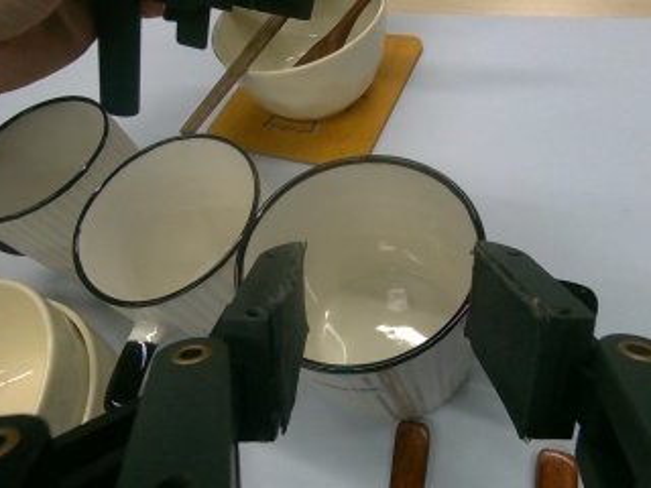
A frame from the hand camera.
**Question:** I need to know which of the spot at 131,118 and the spot at 454,226 is farther from the camera.
**Answer:** the spot at 131,118

**Question:** Does the gap between the lens and the spot at 153,98 exceed 20 inches?
**Answer:** no

**Question:** Please tell me the depth of the spot at 57,257 as seen from the camera. (Unit: inches)
**Answer:** about 9.6 inches

**Question:** Measure how far the spot at 1,377 and the spot at 131,118 are from each other. (Unit: inches)
**Answer:** about 9.5 inches

**Question:** How far away from the viewer does the spot at 1,377 sit (inches)?
**Answer:** about 9.3 inches

**Question:** Can you tell how far the spot at 304,415 is from the camera (inches)?
**Answer:** about 8.9 inches

**Question:** how far away is the spot at 320,438 from the camera in this shot
(Unit: inches)
**Answer:** about 8.6 inches

